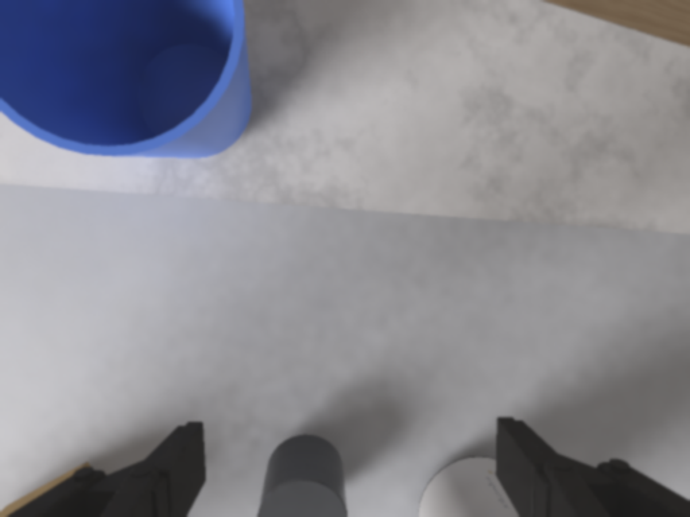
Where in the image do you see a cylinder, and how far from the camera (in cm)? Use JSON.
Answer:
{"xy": [303, 479], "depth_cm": 19.8}

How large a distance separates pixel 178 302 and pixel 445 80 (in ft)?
0.61

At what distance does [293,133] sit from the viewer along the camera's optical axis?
224mm

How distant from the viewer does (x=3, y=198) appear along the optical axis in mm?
217

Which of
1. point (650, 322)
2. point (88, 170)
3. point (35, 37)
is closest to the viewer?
point (35, 37)

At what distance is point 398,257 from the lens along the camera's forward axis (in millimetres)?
233

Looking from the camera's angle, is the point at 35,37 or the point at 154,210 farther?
the point at 154,210

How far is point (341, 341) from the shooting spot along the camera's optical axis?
23.6 centimetres

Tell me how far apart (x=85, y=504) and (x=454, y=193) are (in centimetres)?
20.3

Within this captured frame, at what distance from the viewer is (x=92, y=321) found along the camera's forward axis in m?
0.23

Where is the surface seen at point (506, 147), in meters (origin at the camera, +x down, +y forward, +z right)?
(-0.061, 0.231, 0.089)

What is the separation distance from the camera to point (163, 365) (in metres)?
0.23

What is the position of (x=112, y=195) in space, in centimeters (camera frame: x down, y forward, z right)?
(-3.3, 22.1, -12.2)

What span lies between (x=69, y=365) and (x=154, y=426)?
5.6cm

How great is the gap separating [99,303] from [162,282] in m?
0.04

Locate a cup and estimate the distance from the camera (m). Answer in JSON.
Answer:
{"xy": [127, 74], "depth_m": 0.202}

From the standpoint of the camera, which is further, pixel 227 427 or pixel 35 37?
pixel 227 427

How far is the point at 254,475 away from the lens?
240 mm

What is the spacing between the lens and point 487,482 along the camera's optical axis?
0.22m
